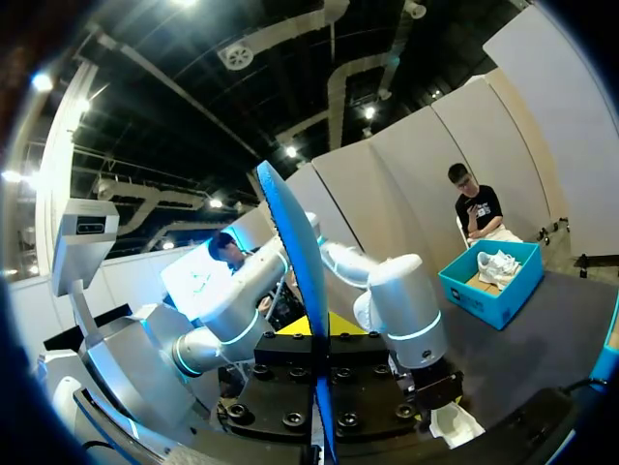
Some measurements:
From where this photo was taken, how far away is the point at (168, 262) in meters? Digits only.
2.88
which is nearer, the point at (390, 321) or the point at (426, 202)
point at (390, 321)
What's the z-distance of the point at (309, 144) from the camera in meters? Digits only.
5.70
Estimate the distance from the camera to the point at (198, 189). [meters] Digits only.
5.12
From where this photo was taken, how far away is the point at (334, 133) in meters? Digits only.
5.36
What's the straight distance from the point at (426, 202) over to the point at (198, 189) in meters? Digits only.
5.85
